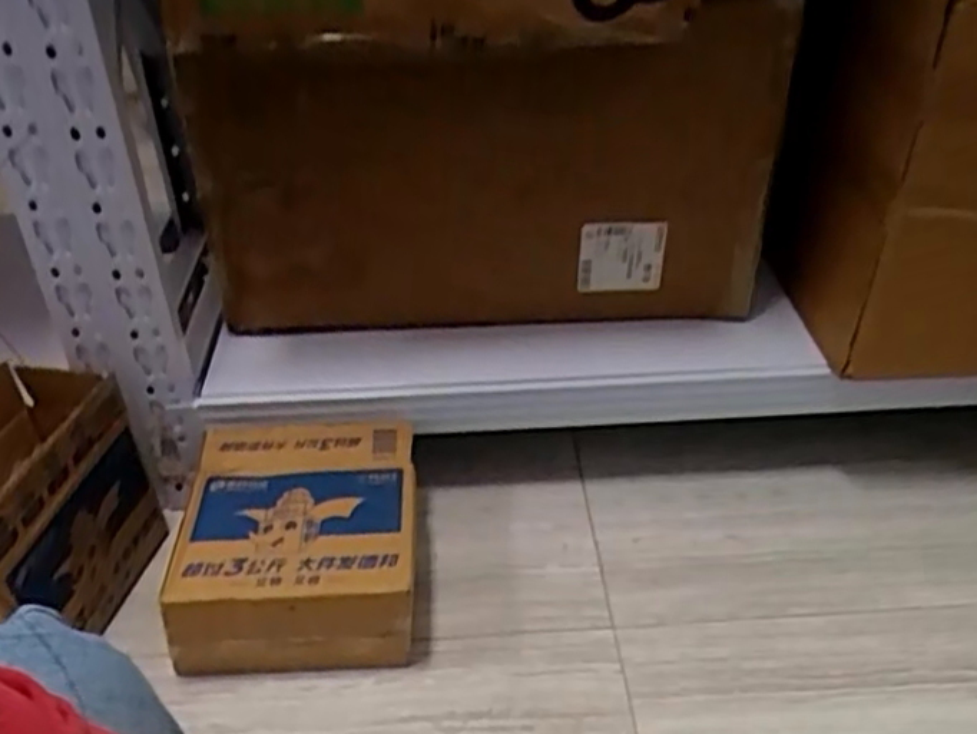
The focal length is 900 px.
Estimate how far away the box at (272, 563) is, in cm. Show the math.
Endpoints: (163, 576), (415, 576)
Real span: about 22.6 cm
Span in the image = 415 - 163 = 252 px
Depth = focal length * real span / span in the image = 900 * 22.6 / 252 = 80.7 cm
